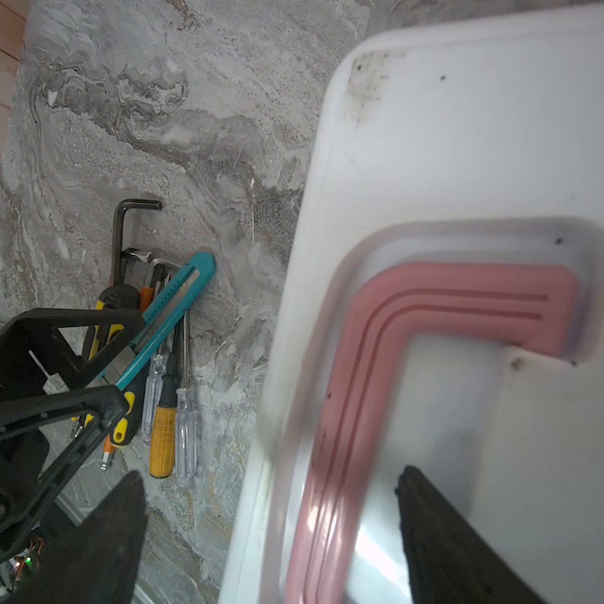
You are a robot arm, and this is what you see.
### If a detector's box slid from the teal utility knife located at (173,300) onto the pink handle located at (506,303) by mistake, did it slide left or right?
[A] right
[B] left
A

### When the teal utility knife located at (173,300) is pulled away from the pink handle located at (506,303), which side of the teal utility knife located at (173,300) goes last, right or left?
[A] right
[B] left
A

